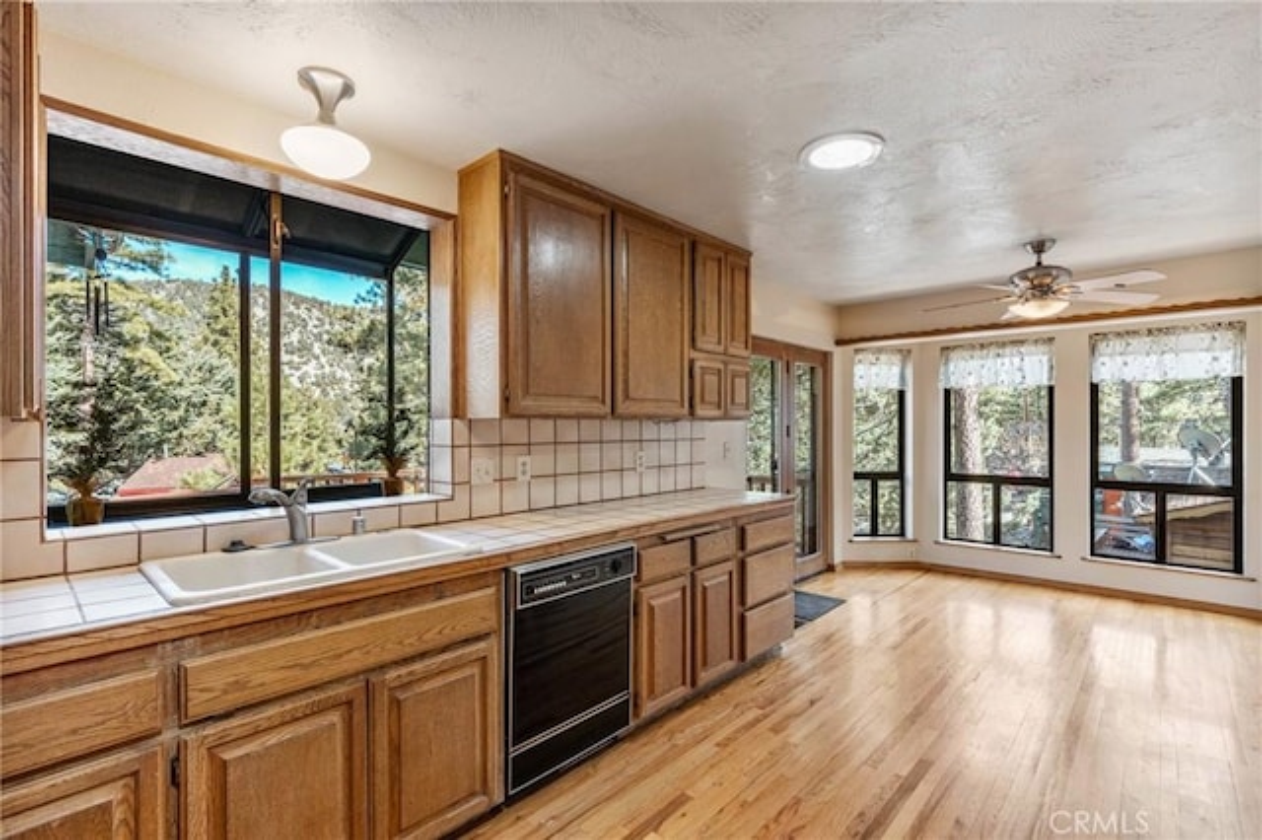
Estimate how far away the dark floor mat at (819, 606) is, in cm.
408.6
